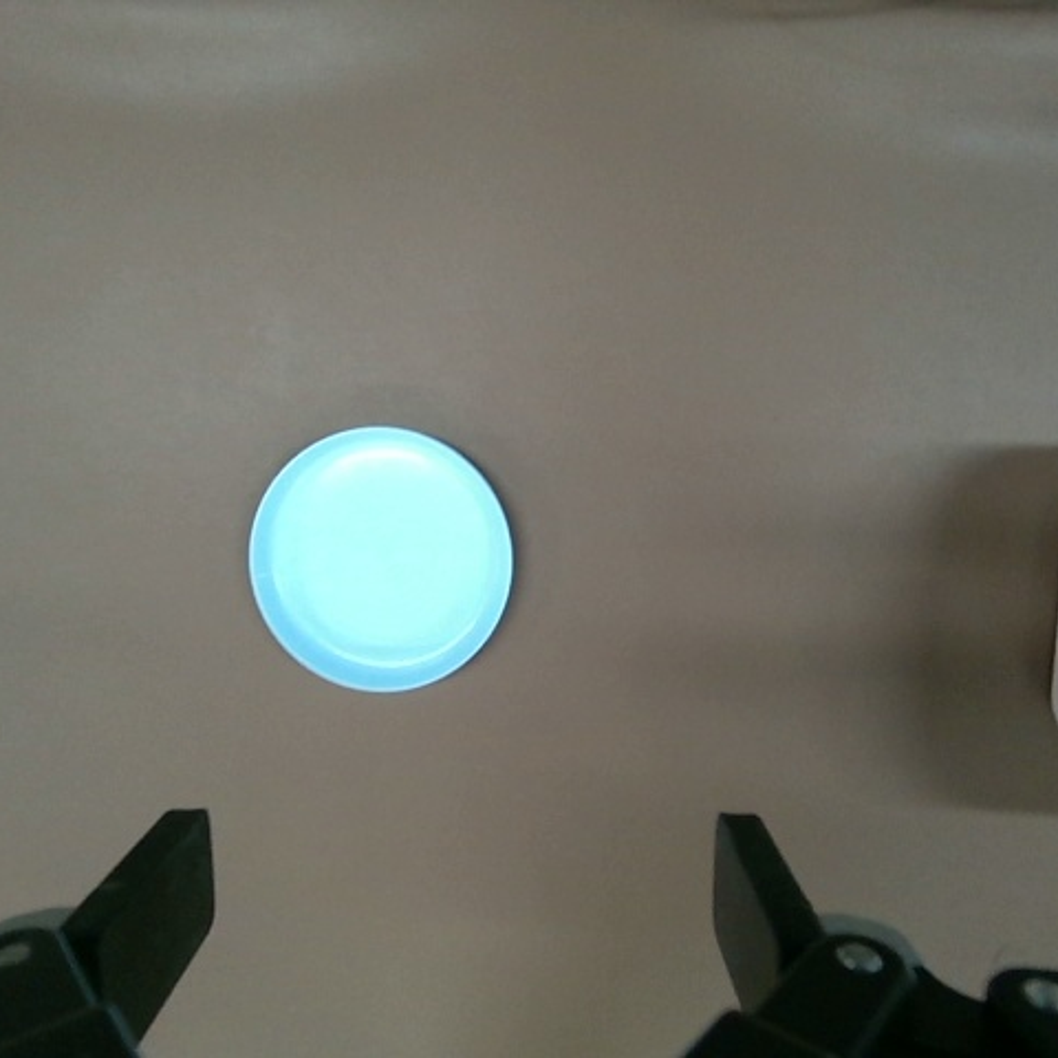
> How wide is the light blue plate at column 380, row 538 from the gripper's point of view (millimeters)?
185 millimeters
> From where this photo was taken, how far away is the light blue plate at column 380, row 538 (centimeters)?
60.4 centimeters
